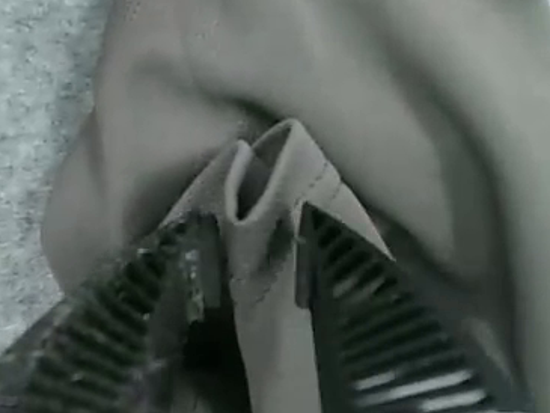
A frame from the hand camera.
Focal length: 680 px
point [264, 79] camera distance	0.148 m
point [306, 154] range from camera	0.146 m
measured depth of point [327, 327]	0.104 m
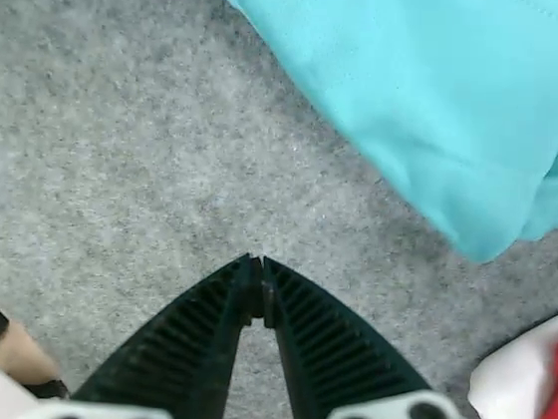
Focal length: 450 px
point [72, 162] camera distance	0.172 m
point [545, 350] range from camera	0.187 m
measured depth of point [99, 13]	0.151 m
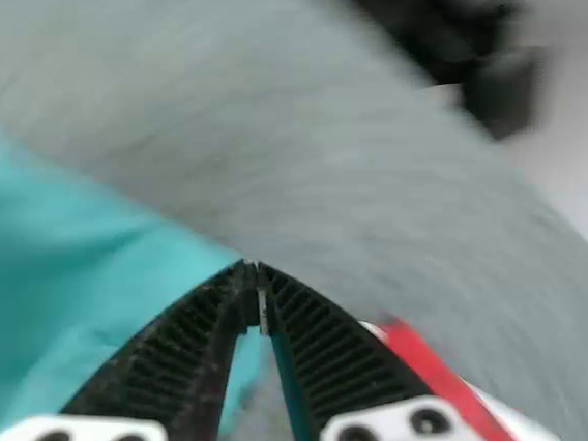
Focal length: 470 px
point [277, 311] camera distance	0.114 m
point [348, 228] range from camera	0.311 m
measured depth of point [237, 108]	0.294 m
